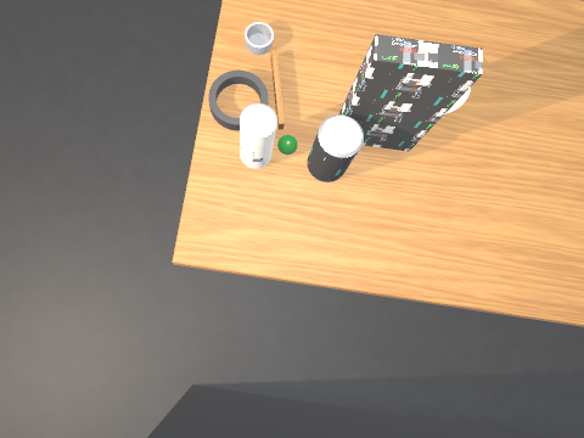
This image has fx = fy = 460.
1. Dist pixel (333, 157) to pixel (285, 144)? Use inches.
4.5
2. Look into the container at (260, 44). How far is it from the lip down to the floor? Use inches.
0.9
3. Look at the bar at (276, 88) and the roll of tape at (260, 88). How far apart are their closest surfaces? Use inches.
0.5
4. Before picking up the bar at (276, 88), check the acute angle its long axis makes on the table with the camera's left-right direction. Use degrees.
84
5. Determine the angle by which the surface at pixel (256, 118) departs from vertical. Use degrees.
90
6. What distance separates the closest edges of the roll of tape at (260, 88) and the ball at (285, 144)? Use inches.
1.9
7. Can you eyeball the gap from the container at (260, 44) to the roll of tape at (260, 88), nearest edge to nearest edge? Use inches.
1.8
